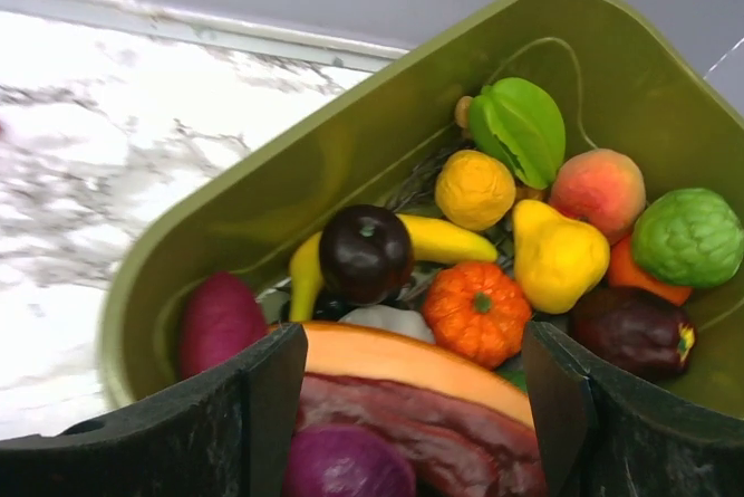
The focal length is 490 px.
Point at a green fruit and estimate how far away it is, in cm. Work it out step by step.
Position in the image: (688, 239)
Edge pixels: (681, 285), (697, 187)
Span in the image = √((697 - 681)² + (285 - 187)²) = 99 px
Physical span ≈ 6.8 cm
Distance = focal length × physical span / span in the image = 490 × 6.8 / 99 = 33.7 cm
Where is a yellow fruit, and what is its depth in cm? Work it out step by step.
Position in the image: (474, 190)
Edge pixels: (440, 174), (508, 208)
Span in the image = √((508 - 440)² + (208 - 174)²) = 76 px
Physical span ≈ 5.7 cm
Distance = focal length × physical span / span in the image = 490 × 5.7 / 76 = 36.8 cm
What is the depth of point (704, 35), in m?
0.455
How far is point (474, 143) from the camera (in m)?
0.380
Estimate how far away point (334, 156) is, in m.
0.287
